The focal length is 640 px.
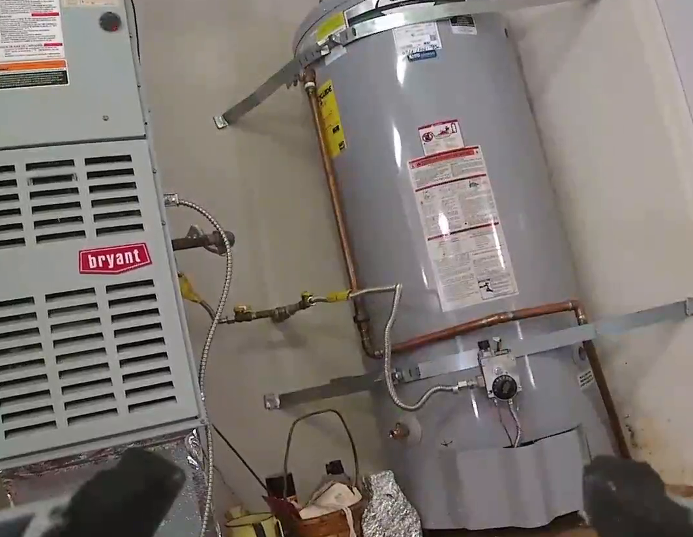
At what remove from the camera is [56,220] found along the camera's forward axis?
3.429 feet

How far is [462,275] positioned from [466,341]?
163mm

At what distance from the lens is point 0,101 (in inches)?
41.51

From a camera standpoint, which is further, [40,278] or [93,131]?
[93,131]

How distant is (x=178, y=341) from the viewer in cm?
107.1

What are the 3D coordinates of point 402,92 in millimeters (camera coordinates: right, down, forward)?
(139, -441, 1584)

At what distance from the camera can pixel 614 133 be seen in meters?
1.617

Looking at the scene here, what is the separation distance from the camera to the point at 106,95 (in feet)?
3.684

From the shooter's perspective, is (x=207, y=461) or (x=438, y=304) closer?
(x=207, y=461)

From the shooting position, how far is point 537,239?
1.580 meters

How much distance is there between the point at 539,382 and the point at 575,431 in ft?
0.462

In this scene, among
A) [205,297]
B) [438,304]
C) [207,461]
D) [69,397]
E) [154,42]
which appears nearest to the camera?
[69,397]

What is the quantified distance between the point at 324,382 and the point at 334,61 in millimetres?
914

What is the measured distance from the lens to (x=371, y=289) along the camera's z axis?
154.7 centimetres

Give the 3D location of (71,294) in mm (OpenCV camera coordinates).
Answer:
(-448, 38, 1026)

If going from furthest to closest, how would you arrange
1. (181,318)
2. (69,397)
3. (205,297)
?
(205,297) > (181,318) > (69,397)

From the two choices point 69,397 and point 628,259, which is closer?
point 69,397

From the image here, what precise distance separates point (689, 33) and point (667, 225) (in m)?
0.455

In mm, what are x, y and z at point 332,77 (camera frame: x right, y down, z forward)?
(-36, -508, 1691)

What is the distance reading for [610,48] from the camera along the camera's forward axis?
160.1 centimetres

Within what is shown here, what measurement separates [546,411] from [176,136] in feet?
4.352

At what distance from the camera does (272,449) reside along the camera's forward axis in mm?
1812

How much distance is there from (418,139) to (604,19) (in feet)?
1.954
